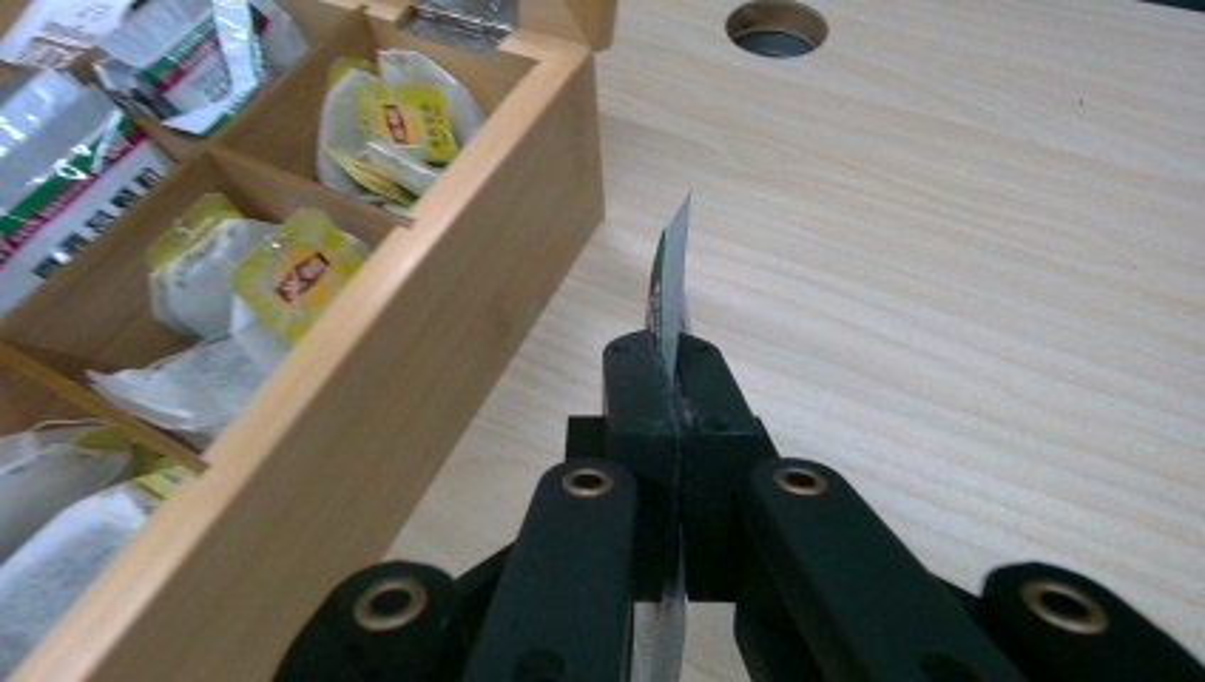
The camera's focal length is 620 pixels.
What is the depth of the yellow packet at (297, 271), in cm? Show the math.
True size ≈ 2.8 cm
Edges: (257, 312), (339, 230)
Size in pixels = sqrt((339 - 257)^2 + (312 - 230)^2) = 116 px
Depth = focal length * true size / size in pixels = 620 * 2.8 / 116 = 15.0 cm
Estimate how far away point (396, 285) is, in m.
0.142
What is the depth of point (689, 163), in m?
0.260
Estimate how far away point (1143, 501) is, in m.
0.179
